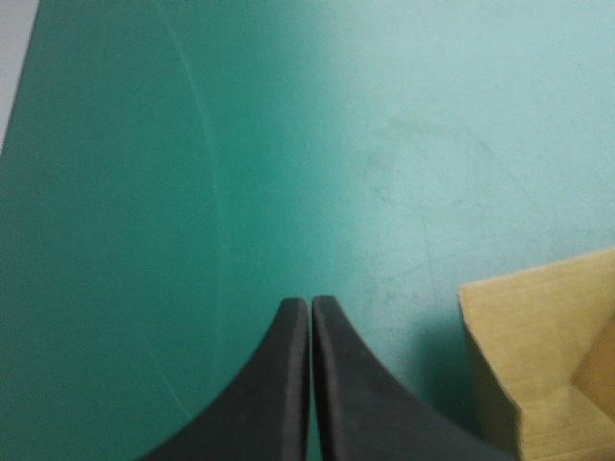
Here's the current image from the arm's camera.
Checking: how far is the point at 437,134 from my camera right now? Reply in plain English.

The distance between the lens and the point at 437,134 is 15.0 in.

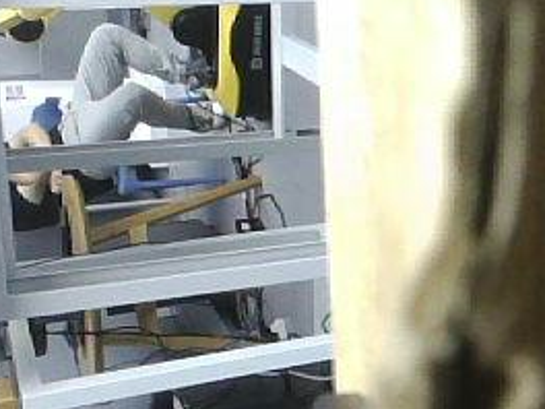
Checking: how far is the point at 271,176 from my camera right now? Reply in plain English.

The distance between the lens and the point at 271,176 is 182.4 in.

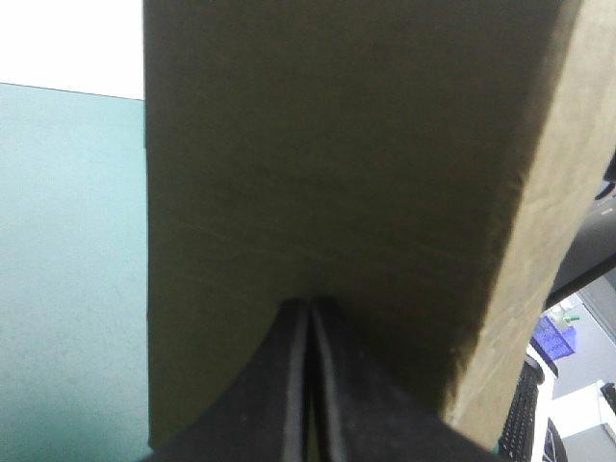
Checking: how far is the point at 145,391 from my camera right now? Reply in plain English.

The distance between the lens and the point at 145,391 is 17.3 in.

